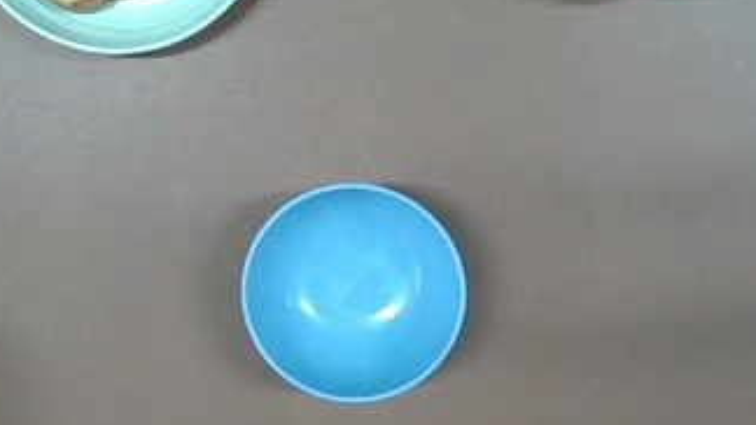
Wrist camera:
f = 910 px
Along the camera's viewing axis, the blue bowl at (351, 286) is 59.2 centimeters out.
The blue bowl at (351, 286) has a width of 13.8 centimeters.
